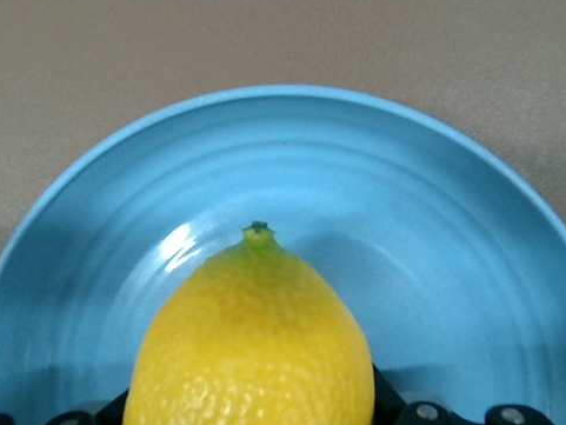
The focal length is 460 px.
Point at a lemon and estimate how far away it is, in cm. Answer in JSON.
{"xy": [251, 364], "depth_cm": 9.3}
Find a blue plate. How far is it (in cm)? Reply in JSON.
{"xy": [484, 263], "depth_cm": 13.9}
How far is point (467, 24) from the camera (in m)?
0.153
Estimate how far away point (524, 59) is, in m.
0.151
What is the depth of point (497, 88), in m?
0.152
